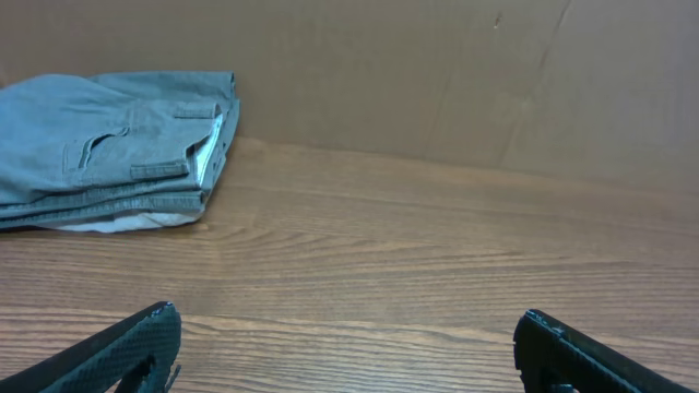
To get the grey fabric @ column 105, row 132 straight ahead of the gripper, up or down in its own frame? down
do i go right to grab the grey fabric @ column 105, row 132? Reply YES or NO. NO
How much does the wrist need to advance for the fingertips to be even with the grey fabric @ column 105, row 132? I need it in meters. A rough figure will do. roughly 0.30 m
